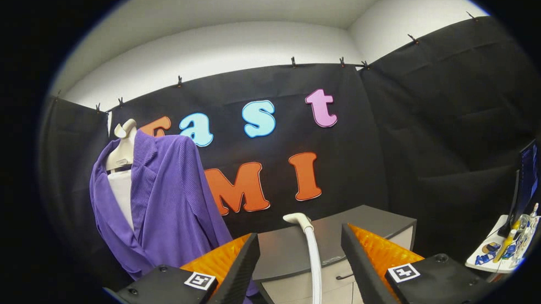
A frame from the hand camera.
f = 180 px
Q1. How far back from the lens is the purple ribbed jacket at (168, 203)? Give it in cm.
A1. ~37.2 centimeters.

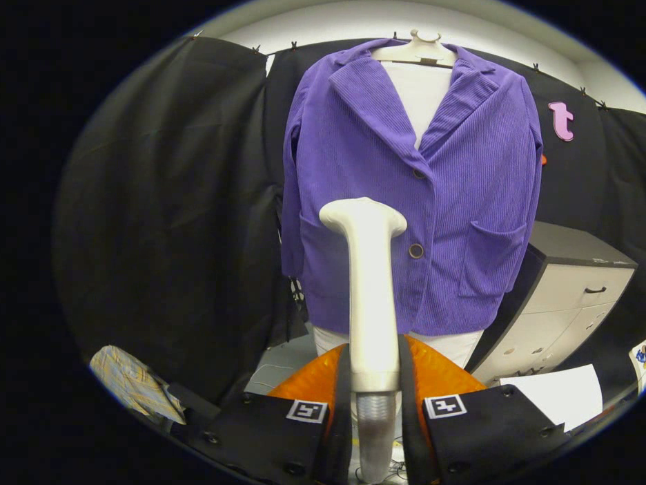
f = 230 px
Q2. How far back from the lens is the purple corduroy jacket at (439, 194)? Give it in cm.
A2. ~29.4 centimeters.

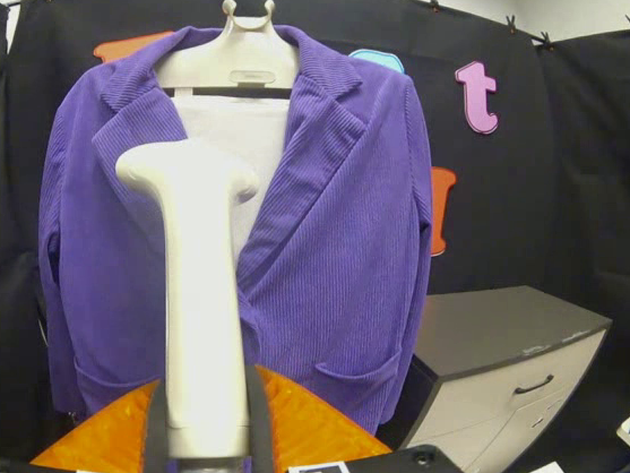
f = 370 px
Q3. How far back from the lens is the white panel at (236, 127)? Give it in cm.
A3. ~37.8 centimeters.

